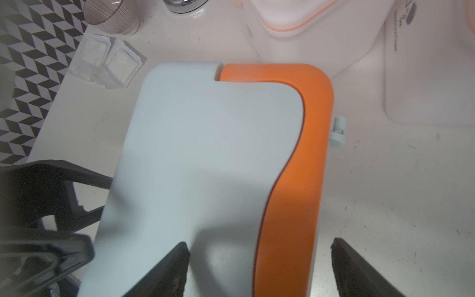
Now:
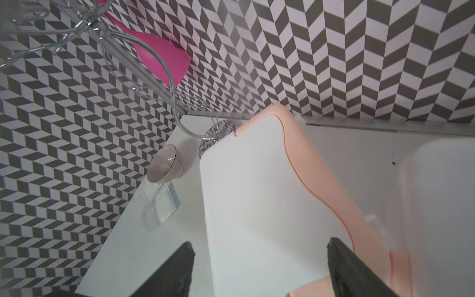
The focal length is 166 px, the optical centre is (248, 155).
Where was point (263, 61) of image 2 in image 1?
out of view
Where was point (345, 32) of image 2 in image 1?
out of view
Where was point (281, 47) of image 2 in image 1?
out of view
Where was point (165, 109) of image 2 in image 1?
out of view
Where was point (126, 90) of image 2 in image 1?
out of view
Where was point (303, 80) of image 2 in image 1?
out of view
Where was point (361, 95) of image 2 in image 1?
out of view
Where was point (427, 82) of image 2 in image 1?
out of view
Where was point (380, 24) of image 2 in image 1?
out of view
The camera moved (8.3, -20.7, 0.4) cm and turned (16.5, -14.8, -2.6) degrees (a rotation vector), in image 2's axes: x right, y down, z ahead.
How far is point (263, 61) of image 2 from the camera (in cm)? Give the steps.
Same point in image 1: out of view, so can't triangulate
Depth by eye: about 33.2 cm
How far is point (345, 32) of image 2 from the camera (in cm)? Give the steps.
Same point in image 1: out of view, so can't triangulate
Depth by eye: about 23.2 cm
